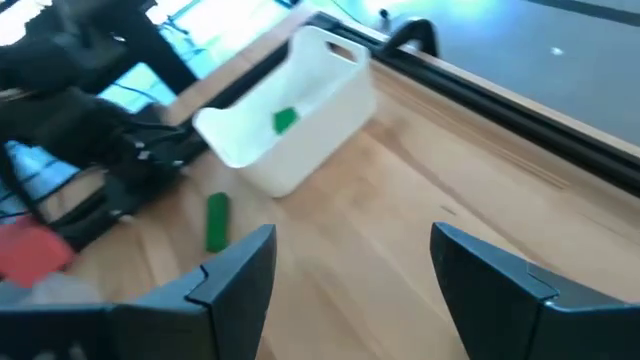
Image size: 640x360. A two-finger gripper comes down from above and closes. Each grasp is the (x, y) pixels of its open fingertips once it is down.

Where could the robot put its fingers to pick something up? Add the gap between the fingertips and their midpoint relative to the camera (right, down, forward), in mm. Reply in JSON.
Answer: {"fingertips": [[202, 239], [237, 204]], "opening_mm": 60, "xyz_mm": [-132, 51, 401]}

